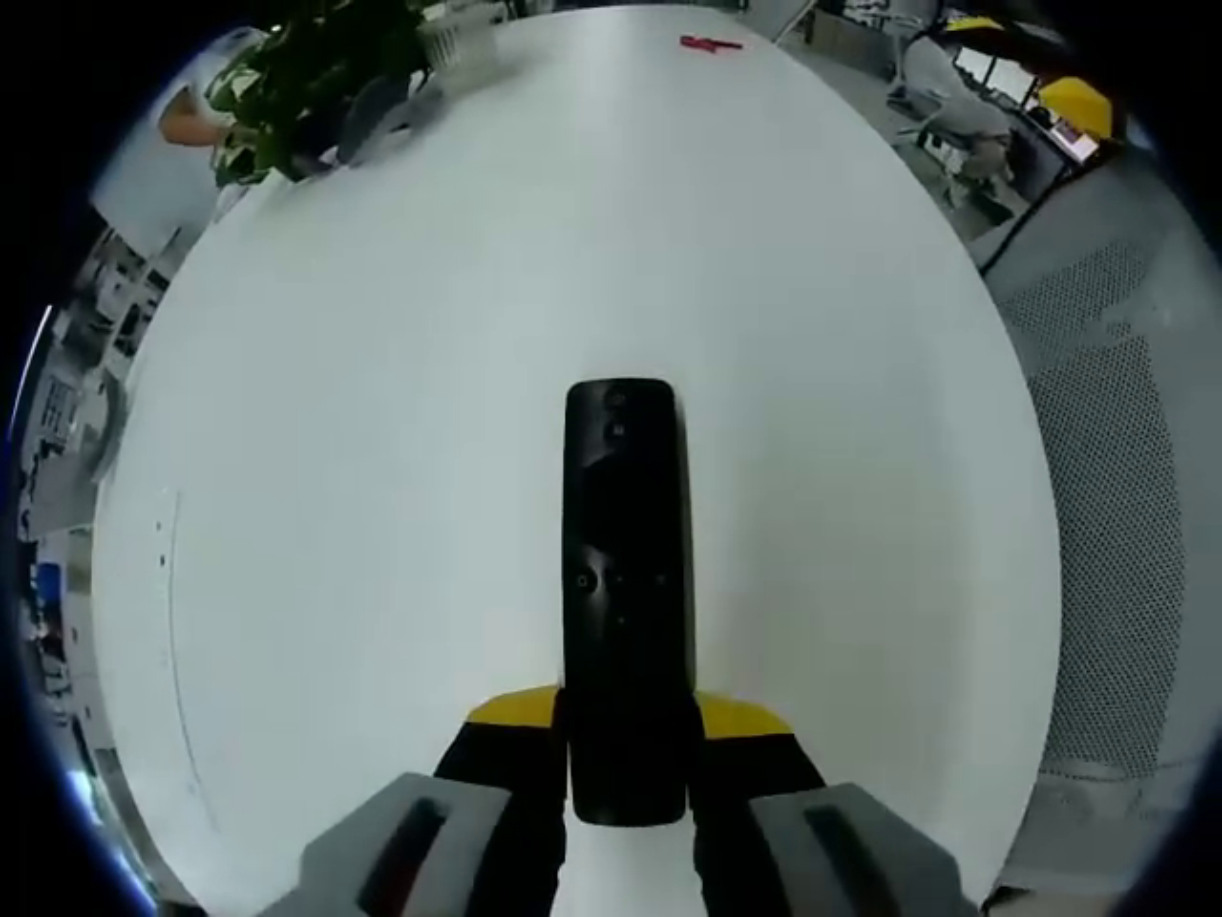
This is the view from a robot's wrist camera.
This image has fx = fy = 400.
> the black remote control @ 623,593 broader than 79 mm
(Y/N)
N
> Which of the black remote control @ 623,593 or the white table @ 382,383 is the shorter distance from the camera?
the black remote control
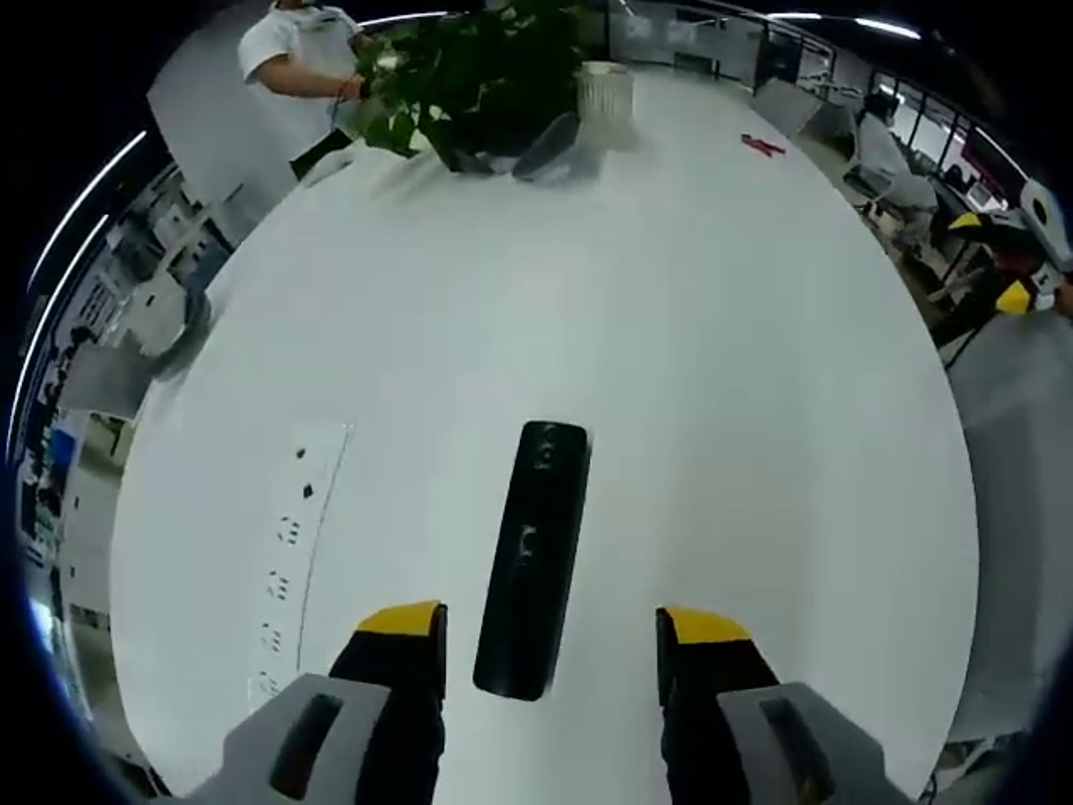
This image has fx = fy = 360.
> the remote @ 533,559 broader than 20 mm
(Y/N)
Y
